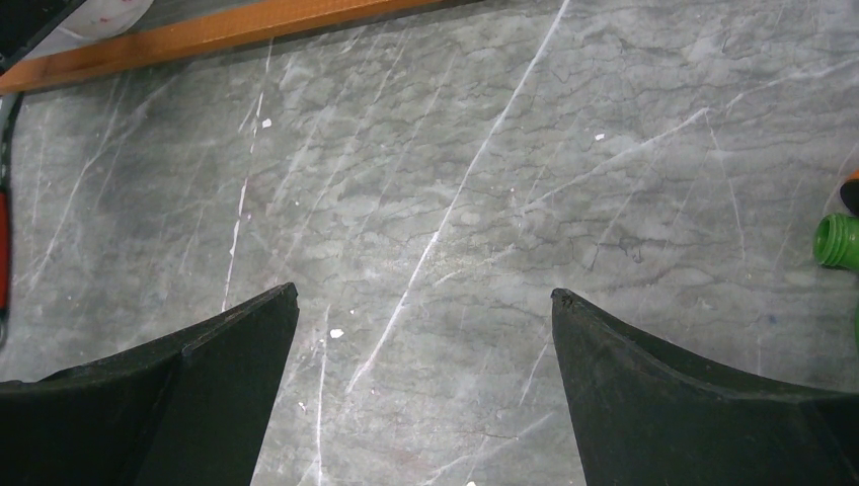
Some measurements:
1. Estimate how much forward motion is left before the fingertips draw level with the green fitting at (836, 235).
(1) 1.3 centimetres
(2) 2.4 centimetres
2
2. Side offset from my fingertips to the green fitting at (836, 235)?
(1) right 15.3 centimetres
(2) left 15.3 centimetres
1
3. L/R offset to the wooden rail from the tips?
(1) right 11.2 centimetres
(2) left 11.2 centimetres
2
4. From the tips of the fingers, how far forward along the approach axis is the wooden rail?
(1) 10.5 centimetres
(2) 3.2 centimetres
(3) 5.8 centimetres
(4) 19.2 centimetres
4
